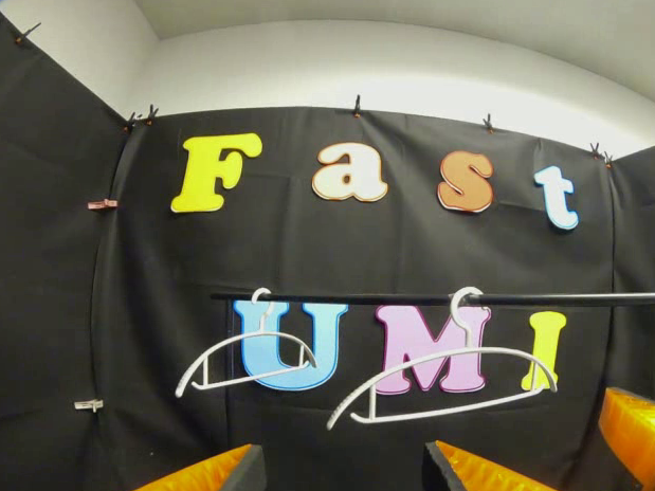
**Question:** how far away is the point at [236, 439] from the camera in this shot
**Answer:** Approximately 0.830m.

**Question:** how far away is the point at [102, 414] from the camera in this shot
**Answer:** Approximately 0.811m.

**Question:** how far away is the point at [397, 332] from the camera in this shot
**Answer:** Approximately 0.869m.

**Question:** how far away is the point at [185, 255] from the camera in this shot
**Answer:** Approximately 0.956m.

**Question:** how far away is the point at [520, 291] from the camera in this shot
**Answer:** Approximately 0.821m.

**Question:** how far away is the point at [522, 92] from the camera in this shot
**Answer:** Approximately 1.314m.

